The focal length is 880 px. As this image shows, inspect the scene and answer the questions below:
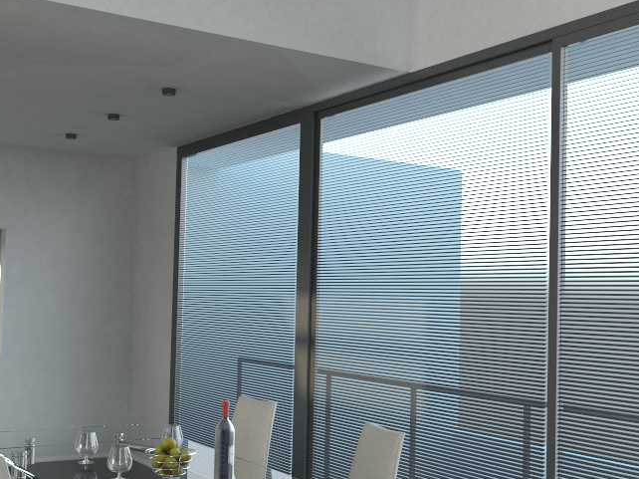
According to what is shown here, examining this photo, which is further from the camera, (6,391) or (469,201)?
(6,391)

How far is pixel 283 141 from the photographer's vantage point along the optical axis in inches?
232

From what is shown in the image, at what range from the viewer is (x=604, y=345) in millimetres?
3650

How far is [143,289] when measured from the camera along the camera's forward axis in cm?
773

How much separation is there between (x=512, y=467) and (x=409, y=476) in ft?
2.39

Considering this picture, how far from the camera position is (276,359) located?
5.78m

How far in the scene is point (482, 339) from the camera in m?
4.24

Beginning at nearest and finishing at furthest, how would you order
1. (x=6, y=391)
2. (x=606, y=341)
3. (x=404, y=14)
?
(x=606, y=341)
(x=404, y=14)
(x=6, y=391)

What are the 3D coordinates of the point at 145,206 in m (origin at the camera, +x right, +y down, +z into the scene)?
(-1.54, -0.29, 7.79)

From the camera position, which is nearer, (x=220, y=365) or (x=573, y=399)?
(x=573, y=399)

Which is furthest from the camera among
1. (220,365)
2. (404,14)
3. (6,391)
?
(6,391)

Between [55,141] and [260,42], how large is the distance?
11.2ft

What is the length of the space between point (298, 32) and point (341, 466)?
2459 millimetres

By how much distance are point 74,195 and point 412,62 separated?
3.98 metres

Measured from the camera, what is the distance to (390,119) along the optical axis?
4.97 meters

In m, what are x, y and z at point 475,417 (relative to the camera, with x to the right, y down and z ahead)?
(0.74, 0.85, 4.23)

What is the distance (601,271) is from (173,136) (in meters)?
4.00

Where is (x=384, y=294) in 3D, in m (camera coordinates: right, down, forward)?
(0.36, 0.31, 4.92)

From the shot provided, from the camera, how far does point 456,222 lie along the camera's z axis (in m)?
4.44

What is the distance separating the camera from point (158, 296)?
7.45 m

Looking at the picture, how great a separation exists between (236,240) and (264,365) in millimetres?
979

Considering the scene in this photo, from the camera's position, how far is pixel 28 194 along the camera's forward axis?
7480 mm

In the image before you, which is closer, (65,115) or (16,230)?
(65,115)
